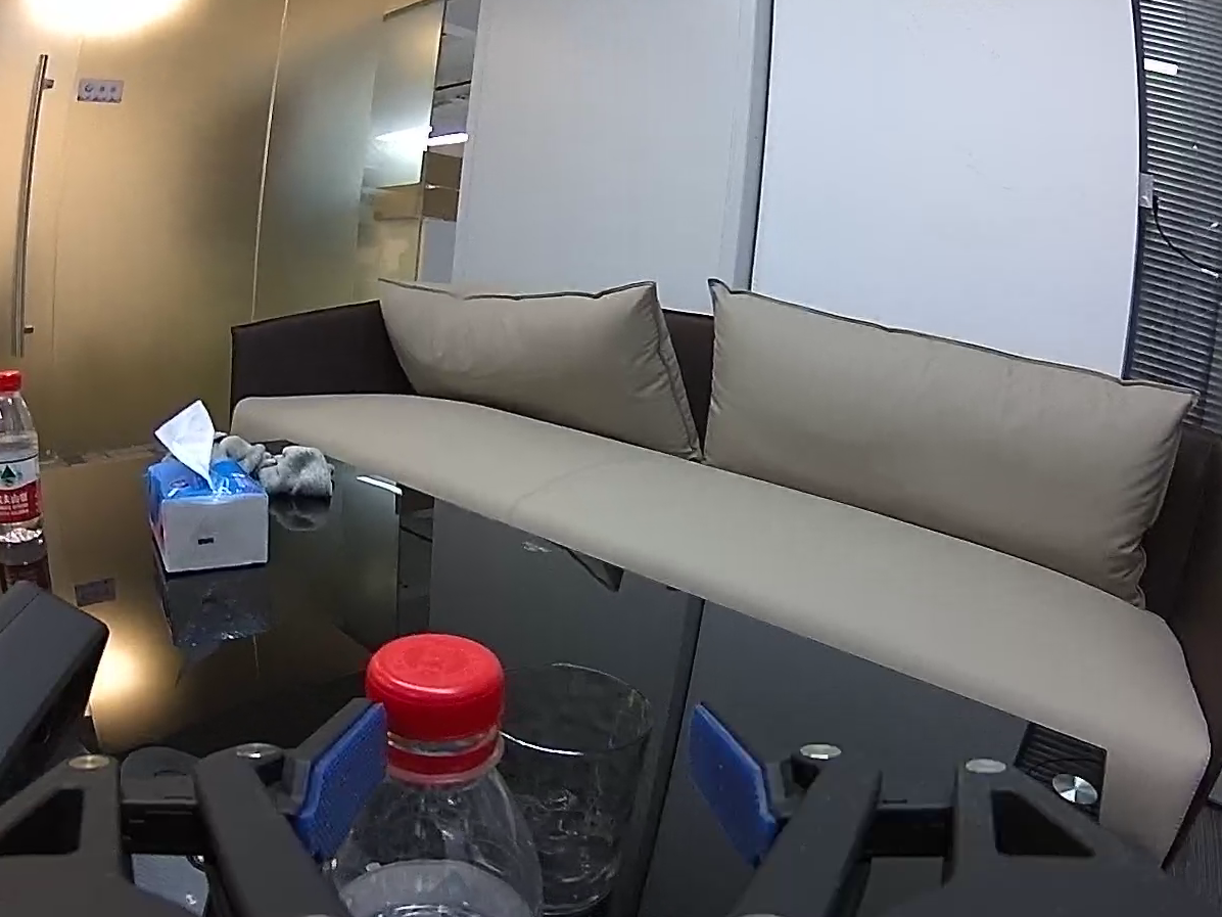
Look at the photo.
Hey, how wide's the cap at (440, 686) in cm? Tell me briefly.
The cap at (440, 686) is roughly 2.7 cm across.
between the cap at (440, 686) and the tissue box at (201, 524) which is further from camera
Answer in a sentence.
Comparing the cap at (440, 686) with the tissue box at (201, 524), the object at greater depth is the tissue box.
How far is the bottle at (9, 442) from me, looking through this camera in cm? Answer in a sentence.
The distance between the lens and the bottle at (9, 442) is 64.9 cm.
